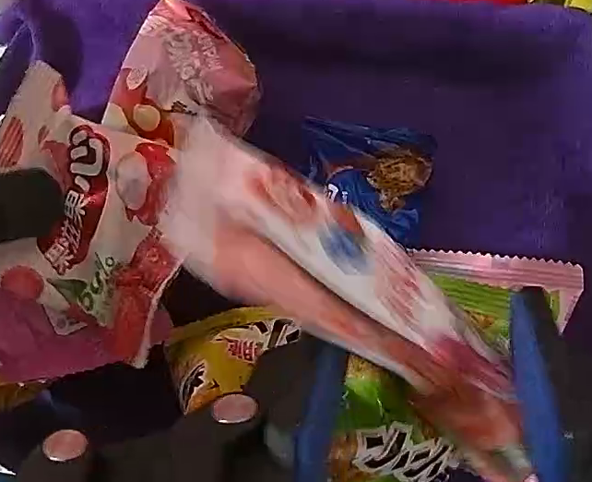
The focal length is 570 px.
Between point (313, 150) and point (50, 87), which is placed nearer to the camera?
point (50, 87)

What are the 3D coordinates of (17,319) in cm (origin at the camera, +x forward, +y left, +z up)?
(16.7, 9.0, -2.7)

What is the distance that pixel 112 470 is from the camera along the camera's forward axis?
3.11 inches

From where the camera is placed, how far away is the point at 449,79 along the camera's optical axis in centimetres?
21.1

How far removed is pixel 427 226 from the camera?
0.197m

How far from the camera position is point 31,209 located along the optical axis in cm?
14.8

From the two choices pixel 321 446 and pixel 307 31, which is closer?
pixel 321 446

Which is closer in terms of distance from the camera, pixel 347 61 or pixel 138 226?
pixel 138 226

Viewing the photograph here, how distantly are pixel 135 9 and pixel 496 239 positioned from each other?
19.8 cm

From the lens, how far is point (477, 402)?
0.104m

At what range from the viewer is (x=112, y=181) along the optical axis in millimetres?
161

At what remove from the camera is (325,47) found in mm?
227

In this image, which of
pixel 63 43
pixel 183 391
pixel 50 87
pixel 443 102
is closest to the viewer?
pixel 50 87

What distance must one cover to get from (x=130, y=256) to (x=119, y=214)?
0.042 ft

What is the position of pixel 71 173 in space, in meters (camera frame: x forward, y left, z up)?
(0.157, 0.066, 0.017)

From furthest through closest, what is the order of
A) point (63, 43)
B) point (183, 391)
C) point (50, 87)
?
point (63, 43), point (183, 391), point (50, 87)

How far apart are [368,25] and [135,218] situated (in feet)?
0.390

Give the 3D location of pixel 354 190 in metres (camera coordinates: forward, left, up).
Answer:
(0.195, -0.020, 0.017)

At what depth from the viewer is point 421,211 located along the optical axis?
0.199 m

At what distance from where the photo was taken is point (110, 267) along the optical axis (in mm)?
165

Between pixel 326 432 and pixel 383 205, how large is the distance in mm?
114

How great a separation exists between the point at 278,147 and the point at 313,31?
50 millimetres

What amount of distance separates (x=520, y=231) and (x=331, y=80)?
0.101 m
